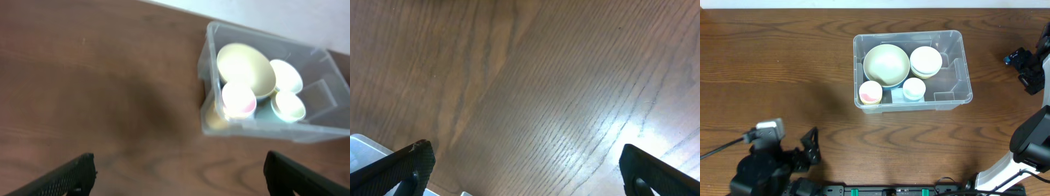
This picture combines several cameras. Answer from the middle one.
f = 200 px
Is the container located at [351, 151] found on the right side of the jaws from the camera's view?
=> no
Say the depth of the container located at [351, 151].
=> 10.4 in
